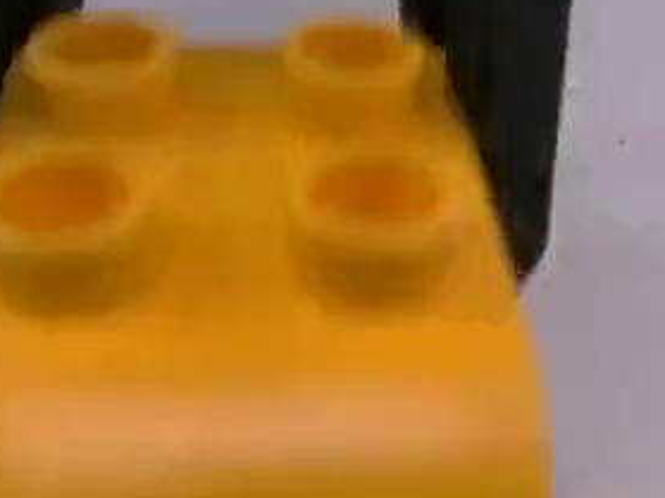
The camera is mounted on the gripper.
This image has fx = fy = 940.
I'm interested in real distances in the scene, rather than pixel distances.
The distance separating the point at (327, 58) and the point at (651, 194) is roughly 14.8 cm.
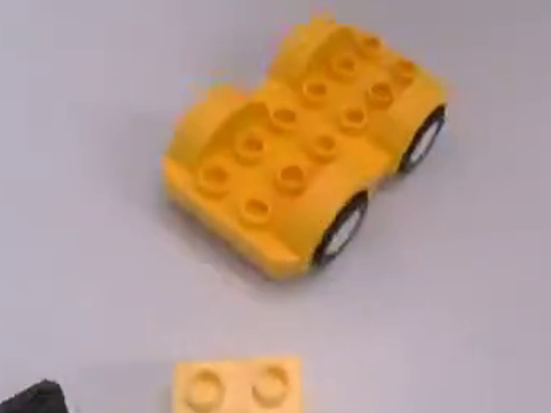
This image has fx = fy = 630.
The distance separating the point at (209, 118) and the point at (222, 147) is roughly 1.0 cm.
